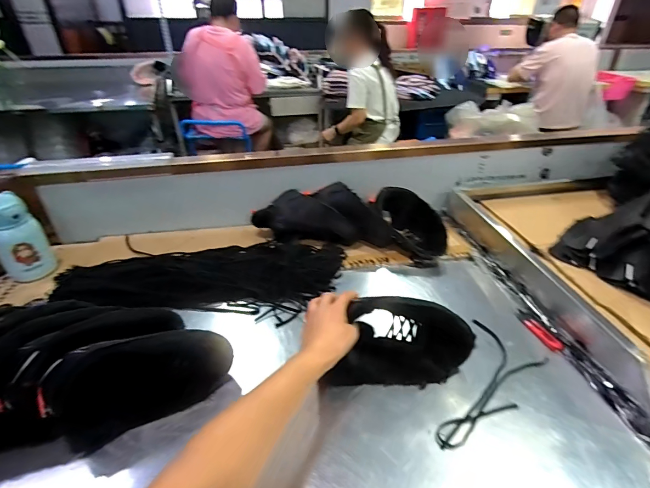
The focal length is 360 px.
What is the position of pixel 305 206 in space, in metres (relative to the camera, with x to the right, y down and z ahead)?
(-0.041, -0.082, 0.774)

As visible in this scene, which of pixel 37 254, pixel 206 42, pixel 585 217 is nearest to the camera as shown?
pixel 37 254

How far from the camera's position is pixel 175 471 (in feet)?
0.961

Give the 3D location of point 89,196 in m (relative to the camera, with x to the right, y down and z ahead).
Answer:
(-0.508, -0.104, 0.789)

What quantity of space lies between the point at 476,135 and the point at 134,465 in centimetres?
205.3

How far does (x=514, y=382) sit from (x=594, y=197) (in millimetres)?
648

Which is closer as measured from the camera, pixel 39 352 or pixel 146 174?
pixel 39 352

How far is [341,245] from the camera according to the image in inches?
31.77

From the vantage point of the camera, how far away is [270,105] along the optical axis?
2134 millimetres

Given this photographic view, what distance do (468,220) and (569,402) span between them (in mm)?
431

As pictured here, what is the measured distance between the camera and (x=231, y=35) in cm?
183.8

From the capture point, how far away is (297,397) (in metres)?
0.405

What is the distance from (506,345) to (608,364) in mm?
138

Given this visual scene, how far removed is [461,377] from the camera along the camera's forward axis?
0.537 m

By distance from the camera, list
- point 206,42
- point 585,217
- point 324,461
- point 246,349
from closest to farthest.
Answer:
1. point 324,461
2. point 246,349
3. point 585,217
4. point 206,42

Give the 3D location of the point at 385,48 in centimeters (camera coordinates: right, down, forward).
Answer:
(31.8, -101.6, 181.1)

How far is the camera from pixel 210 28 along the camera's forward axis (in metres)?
1.835

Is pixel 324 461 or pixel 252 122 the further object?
pixel 252 122

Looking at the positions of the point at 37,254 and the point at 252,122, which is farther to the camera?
the point at 252,122

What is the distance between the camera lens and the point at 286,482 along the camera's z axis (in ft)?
1.426

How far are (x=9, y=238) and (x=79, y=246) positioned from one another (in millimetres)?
163

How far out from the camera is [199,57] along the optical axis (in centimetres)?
180.4

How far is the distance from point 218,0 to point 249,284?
1.837 meters
